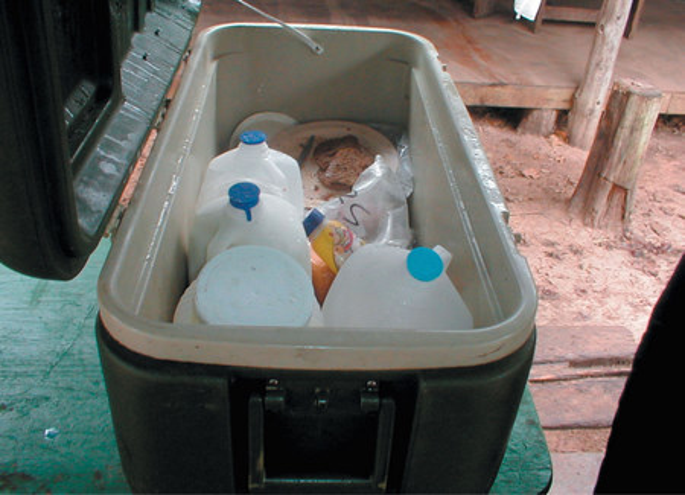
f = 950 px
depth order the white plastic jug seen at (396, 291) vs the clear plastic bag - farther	The clear plastic bag.
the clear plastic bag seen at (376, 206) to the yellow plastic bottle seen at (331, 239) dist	17.7 centimeters.
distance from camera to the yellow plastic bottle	122.0 centimeters.
